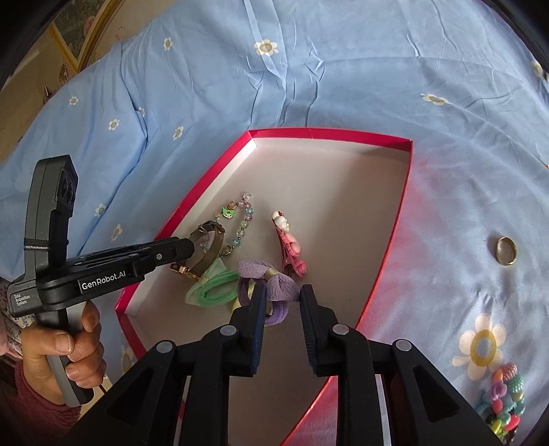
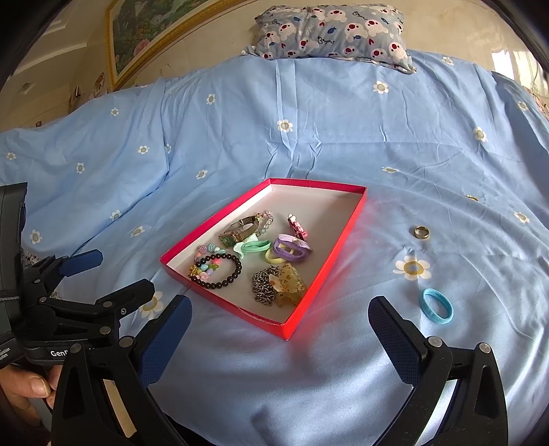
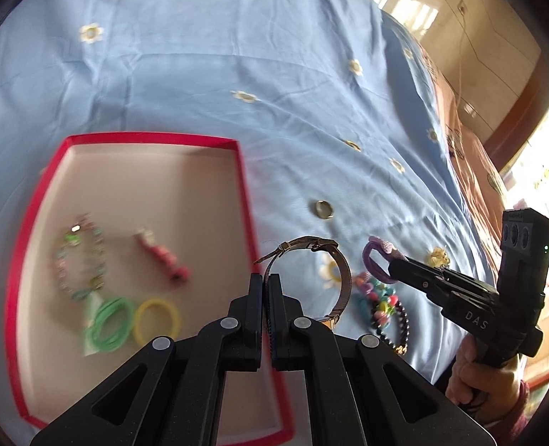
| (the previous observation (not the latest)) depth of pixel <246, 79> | 56 centimeters |
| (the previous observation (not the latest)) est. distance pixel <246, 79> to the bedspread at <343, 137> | 38 centimeters |
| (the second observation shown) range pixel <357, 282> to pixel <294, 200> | 23 centimeters |
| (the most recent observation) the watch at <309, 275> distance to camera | 20 centimeters |
